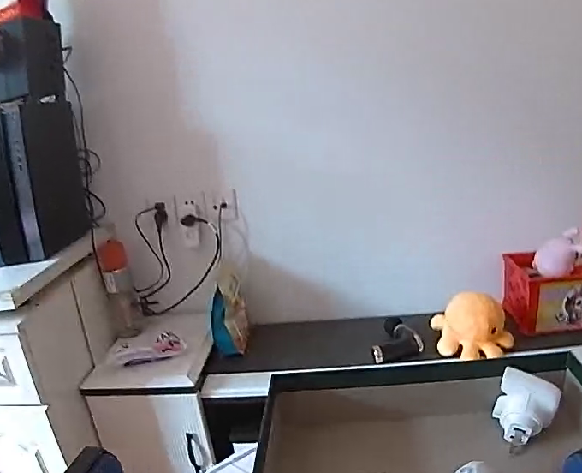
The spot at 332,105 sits 1.34 m from the camera.
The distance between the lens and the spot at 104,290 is 1.34 m.
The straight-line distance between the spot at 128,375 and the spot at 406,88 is 0.99 m.
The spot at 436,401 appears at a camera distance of 0.44 m.
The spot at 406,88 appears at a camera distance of 1.32 m.
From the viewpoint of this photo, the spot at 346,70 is 1.32 m away.
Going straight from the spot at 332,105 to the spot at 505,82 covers 0.47 m.
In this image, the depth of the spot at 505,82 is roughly 1.30 m.
